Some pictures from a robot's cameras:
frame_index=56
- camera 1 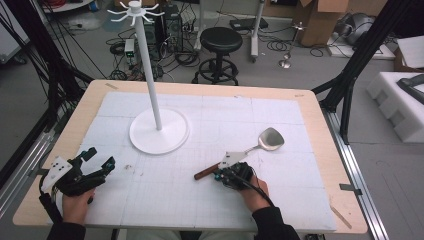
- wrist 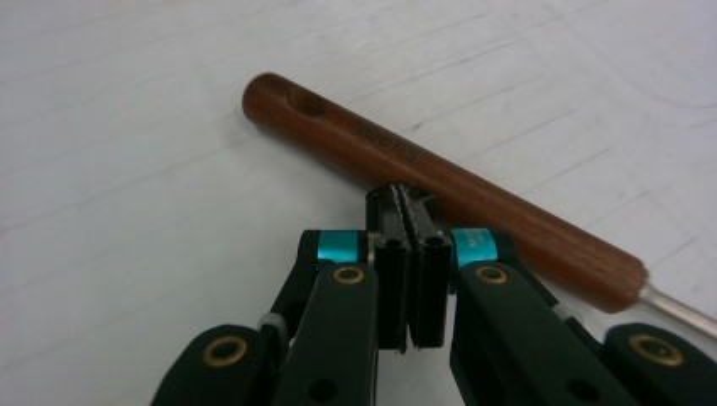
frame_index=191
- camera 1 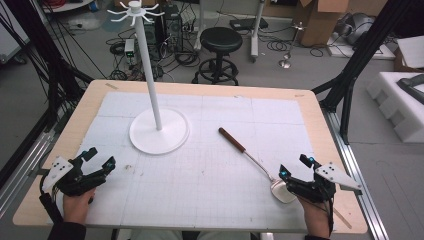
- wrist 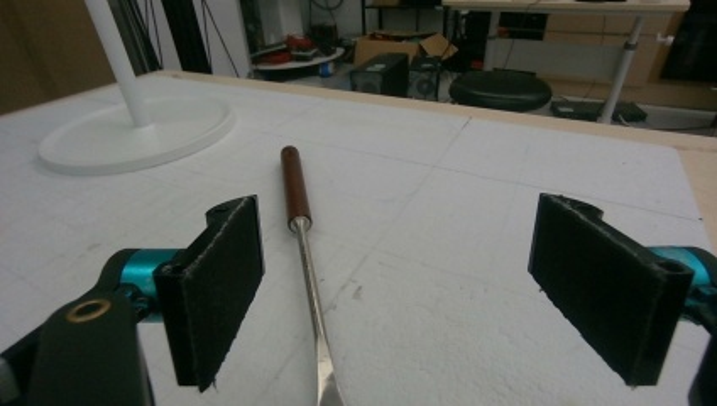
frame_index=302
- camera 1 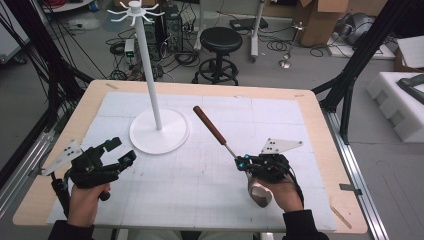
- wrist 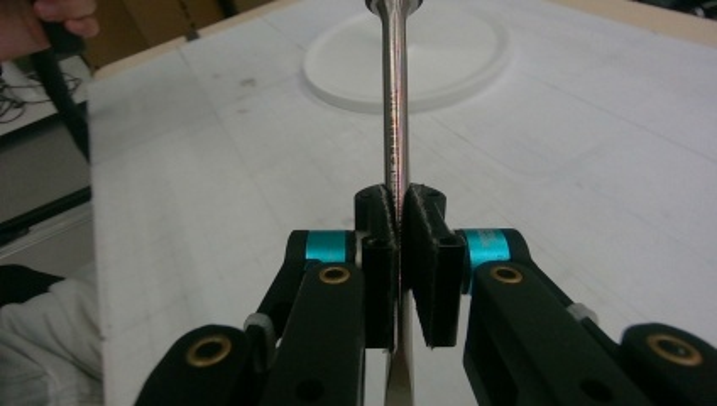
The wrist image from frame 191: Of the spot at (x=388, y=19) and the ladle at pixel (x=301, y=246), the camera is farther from the spot at (x=388, y=19).
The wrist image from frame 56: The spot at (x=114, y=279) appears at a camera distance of 13 centimeters.
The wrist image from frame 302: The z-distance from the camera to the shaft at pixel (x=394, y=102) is 10 centimeters.
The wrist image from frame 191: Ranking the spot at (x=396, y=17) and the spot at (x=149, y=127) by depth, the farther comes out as the spot at (x=396, y=17).
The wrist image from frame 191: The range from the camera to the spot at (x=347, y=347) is 19 centimeters.
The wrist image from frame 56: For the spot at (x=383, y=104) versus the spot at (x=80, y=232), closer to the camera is the spot at (x=80, y=232).
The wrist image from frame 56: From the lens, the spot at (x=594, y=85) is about 18 centimeters away.
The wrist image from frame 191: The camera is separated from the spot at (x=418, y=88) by 183 centimeters.
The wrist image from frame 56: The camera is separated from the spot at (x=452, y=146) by 16 centimeters.
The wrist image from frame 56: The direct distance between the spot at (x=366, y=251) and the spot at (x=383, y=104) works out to 10 centimeters.
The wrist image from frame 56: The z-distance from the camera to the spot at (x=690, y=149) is 17 centimeters.
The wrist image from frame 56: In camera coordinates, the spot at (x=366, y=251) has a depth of 9 centimeters.
